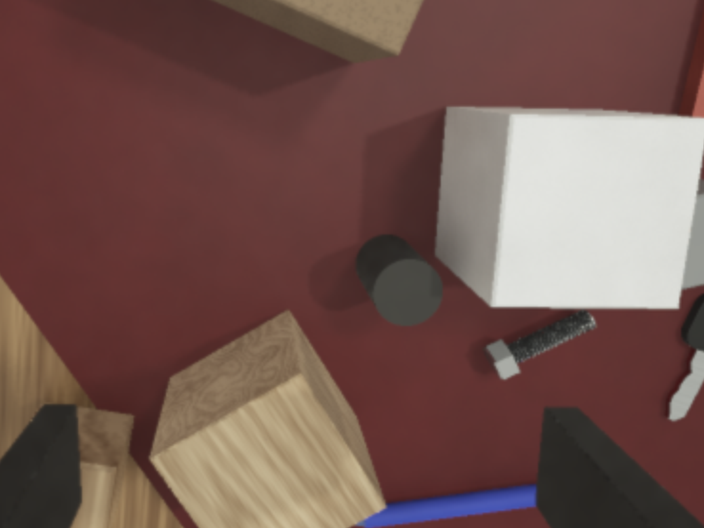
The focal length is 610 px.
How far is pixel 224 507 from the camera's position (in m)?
0.185

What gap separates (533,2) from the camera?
20.8cm

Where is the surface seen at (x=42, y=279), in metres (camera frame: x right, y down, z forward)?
(-0.110, 0.006, 0.206)

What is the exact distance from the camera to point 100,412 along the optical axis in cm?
22.1

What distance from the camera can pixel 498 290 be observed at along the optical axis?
0.581 feet

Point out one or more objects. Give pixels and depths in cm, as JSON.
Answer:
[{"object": "cap", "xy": [399, 281], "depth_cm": 19.4}, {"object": "bolt", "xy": [537, 342], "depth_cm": 23.5}, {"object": "pen", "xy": [453, 506], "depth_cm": 25.2}, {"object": "cube", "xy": [264, 450], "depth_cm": 18.2}, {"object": "block", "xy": [569, 204], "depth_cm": 17.3}]

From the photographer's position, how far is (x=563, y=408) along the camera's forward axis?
13.9 cm

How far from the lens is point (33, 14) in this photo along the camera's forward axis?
180 millimetres

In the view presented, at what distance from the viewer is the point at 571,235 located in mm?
176

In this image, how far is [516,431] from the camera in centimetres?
25.5

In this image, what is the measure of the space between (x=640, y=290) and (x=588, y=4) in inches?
3.86

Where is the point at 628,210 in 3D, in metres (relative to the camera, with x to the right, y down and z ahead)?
(0.073, -0.015, 0.176)
